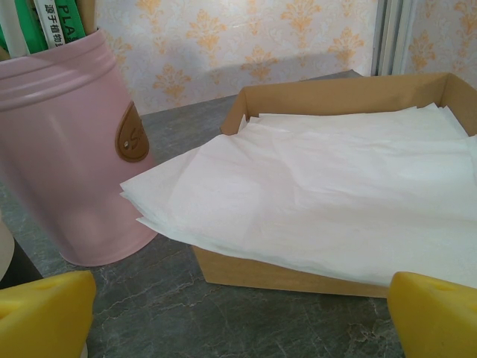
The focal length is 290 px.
(1) Determine if the pink cup at (x=65, y=100) is positioned left of the end effector. Write 1 for yes and 0 for no.
Solution: 1
(2) How much reach is still needed along the approach axis to get level with the pink cup at (x=65, y=100) in centimeters? Digits only.
Solution: 9.9
